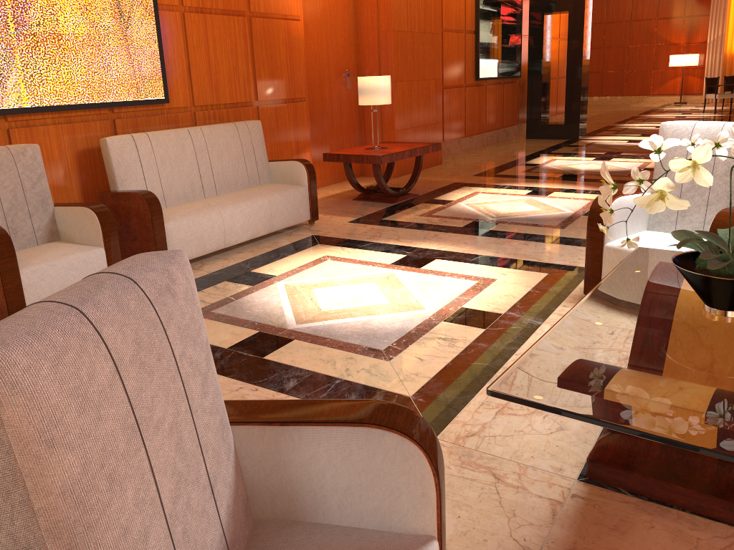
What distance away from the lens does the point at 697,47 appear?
66.0 ft

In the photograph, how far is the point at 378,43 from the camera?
25.6 feet

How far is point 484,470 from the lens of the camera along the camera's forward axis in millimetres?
2096

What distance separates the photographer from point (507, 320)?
3.35m

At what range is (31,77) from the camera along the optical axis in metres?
4.16

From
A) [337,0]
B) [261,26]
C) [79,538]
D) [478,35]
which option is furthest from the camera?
[478,35]

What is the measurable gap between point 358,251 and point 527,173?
13.1 ft

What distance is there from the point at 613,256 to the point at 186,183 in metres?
3.18

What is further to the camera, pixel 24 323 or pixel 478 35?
pixel 478 35

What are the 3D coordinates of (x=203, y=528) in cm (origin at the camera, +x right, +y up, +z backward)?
(-29, -49, -113)

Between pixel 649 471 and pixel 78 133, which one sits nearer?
pixel 649 471

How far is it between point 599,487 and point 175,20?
4.67m

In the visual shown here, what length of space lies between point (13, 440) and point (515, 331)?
269 cm

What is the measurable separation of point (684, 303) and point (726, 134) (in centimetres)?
56

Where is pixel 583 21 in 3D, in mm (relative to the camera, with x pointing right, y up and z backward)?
(3746, 3951, -10973)

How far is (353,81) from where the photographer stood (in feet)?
26.2

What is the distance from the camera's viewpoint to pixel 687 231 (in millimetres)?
2144

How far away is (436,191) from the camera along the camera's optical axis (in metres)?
7.08

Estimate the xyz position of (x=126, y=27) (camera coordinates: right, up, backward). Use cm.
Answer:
(-178, 165, -470)

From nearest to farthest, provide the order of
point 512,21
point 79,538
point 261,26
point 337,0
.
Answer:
point 79,538 → point 261,26 → point 337,0 → point 512,21

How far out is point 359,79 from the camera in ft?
20.8

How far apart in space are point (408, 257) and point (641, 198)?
2635 millimetres

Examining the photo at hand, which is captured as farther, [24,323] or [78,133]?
[78,133]
